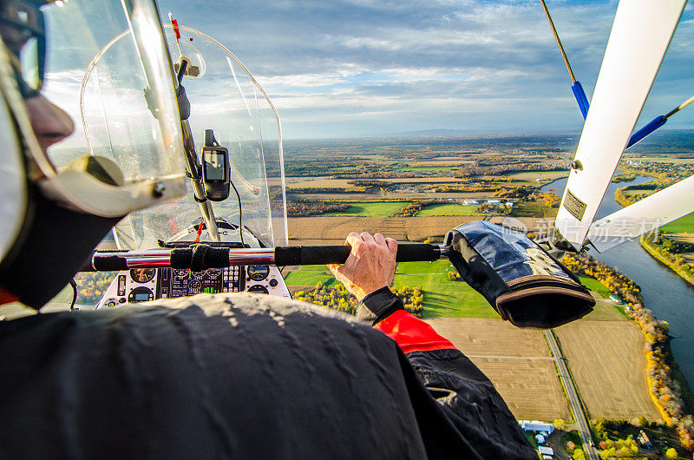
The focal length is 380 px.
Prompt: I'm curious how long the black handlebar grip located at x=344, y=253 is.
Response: 0.310 m

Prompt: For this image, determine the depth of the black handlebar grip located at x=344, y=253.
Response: 0.697 m

